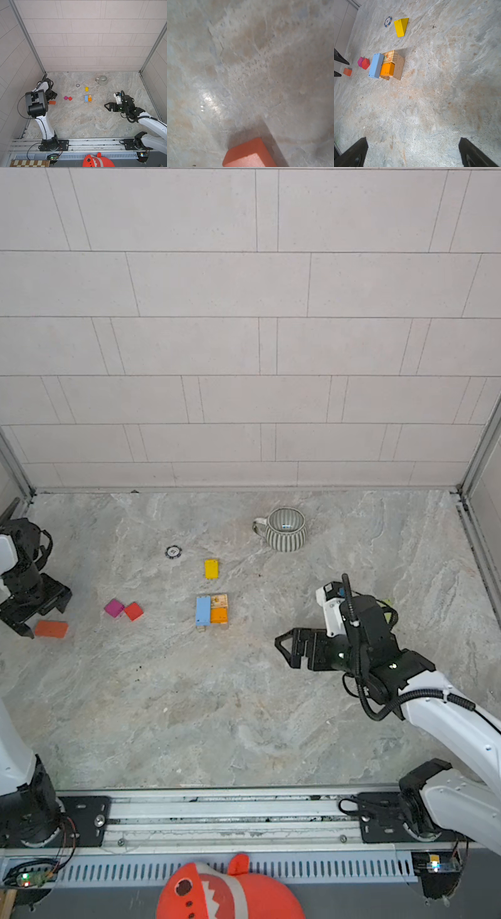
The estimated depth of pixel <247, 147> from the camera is 9.3cm.
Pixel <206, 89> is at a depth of 9.5cm.
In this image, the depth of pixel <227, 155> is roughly 9.7cm.
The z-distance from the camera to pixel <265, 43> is 8.2cm.
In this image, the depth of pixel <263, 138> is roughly 9.8cm.
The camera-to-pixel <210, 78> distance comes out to 9.3cm.
